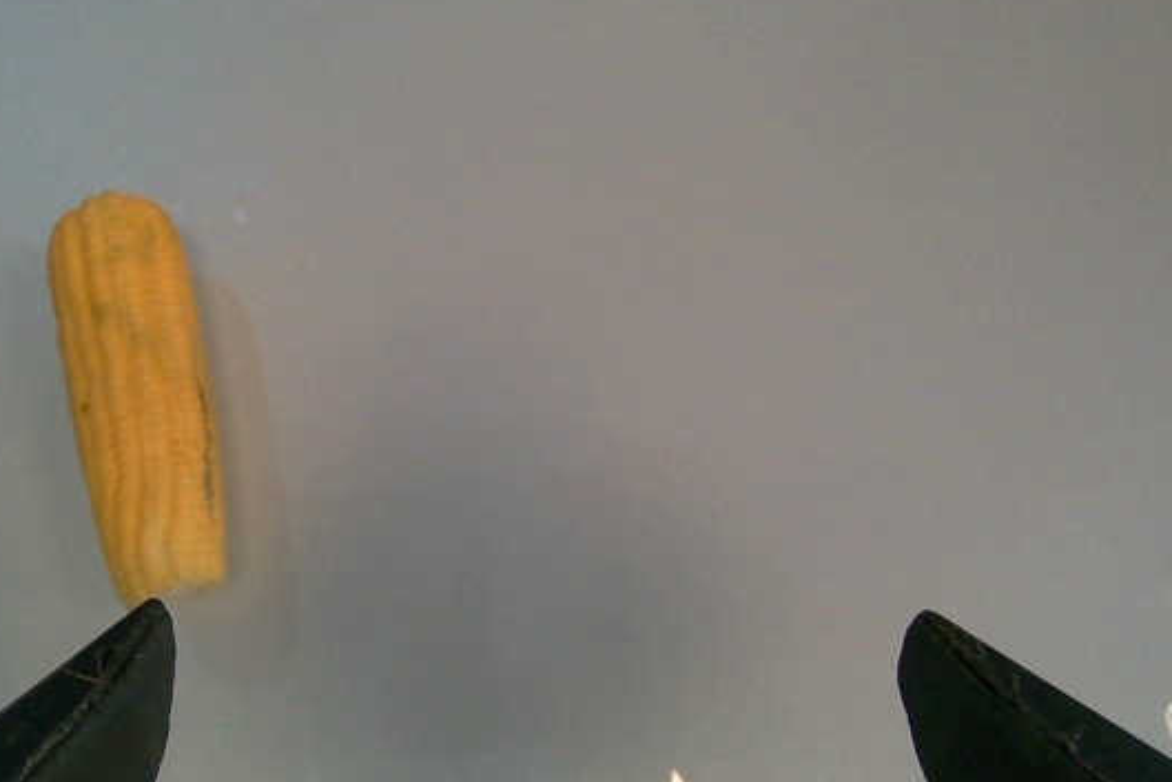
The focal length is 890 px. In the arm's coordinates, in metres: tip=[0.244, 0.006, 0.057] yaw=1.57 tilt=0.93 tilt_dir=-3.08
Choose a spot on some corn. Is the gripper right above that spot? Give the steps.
Corn: pixel (120, 280)
Where the gripper would land: (528, 762)
Error right in the image ≈ -0.132 m
Error up in the image ≈ 0.141 m
Image right, in the arm's axes = (cos(yaw), sin(yaw)) = (cos(1.57), sin(1.57)) = (0.001, 1.000)
Image up, in the arm's axes = (-sin(yaw), cos(yaw)) = (-1.000, 0.001)
Move = error right · image right + error up · image up = -0.132 · (0.001, 1.000) + 0.141 · (-1.000, 0.001) = (-0.141, -0.132) m
New position = tip + move = (0.244, 0.006) + (-0.141, -0.132) = (0.103, -0.126) m
Length of the move = √((-0.141)² + (-0.132)²) = 0.193 m
Lined up (within 0.02 m)? 0.193 ≥ 0.02, so no
